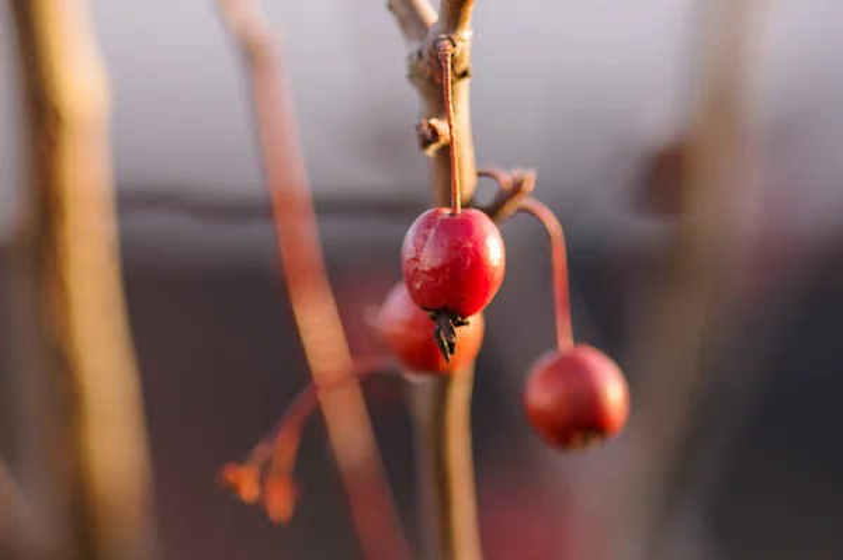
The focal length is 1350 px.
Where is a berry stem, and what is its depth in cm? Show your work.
Pixel: (451, 128)
Endpoints: (446, 42), (457, 212)
Size in pixels = sqrt((457 - 446)^2 + (212 - 42)^2) = 170 px
Real size: about 1.6 cm
Distance = focal length * real size / size in pixels = 1350 * 1.6 / 170 = 12.7 cm
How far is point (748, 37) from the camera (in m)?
0.24
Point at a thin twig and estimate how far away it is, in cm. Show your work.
Pixel: (558, 270)
Endpoints: (541, 202), (571, 350)
Size in pixels = sqrt((571 - 541)^2 + (350 - 202)^2) = 151 px
Real size: about 1.8 cm
Distance = focal length * real size / size in pixels = 1350 * 1.8 / 151 = 16.1 cm
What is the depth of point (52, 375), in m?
0.21
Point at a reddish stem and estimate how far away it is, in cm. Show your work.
Pixel: (288, 444)
Endpoints: (242, 498), (368, 358)
Size in pixels = sqrt((368 - 242)^2 + (498 - 358)^2) = 188 px
Real size: about 2.5 cm
Distance = focal length * real size / size in pixels = 1350 * 2.5 / 188 = 18.0 cm
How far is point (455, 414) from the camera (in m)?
0.15
